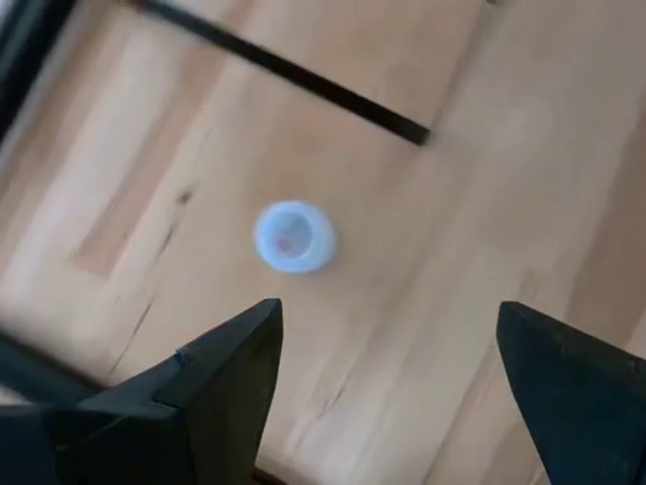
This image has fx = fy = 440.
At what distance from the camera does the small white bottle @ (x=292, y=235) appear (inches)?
around 10.1 in
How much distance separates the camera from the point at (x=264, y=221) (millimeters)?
around 257 mm
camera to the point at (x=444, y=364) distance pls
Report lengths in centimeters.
around 24.8 cm
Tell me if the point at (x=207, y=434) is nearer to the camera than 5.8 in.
yes
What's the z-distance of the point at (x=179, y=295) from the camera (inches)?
around 10.4 in
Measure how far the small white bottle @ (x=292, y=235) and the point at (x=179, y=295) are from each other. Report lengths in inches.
around 3.0 in
